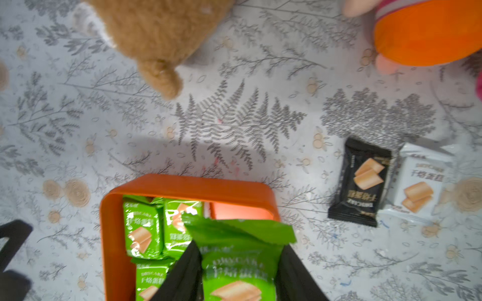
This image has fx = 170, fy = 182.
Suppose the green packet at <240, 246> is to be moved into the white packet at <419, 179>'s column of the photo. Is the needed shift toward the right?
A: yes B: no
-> A: yes
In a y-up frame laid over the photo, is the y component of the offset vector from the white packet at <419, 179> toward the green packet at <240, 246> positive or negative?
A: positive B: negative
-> B: negative
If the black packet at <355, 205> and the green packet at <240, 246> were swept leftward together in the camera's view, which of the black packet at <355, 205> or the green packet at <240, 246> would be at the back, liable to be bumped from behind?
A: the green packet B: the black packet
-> B: the black packet
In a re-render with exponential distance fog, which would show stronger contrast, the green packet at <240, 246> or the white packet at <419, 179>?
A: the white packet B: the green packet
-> B: the green packet
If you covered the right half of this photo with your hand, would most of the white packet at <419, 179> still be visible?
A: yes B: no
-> B: no
